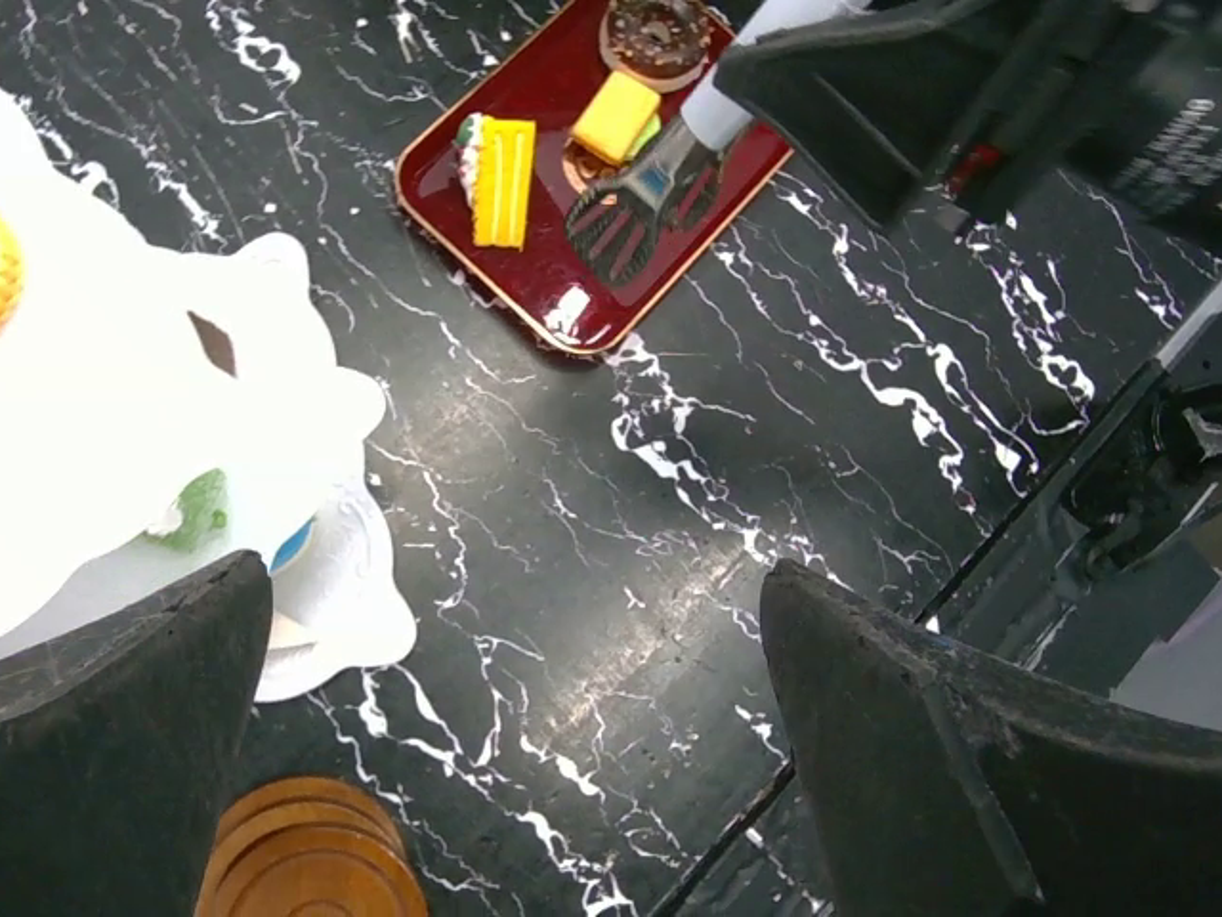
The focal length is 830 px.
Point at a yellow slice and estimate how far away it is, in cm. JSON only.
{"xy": [501, 174], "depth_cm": 47.6}
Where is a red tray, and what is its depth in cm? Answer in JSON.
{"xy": [533, 258], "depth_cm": 50.2}
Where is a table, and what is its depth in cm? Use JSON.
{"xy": [724, 476], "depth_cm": 50.2}
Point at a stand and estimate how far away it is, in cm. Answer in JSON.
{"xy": [75, 409], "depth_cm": 20.6}
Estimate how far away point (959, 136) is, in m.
0.225
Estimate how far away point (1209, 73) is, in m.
0.197
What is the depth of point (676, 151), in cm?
29.4
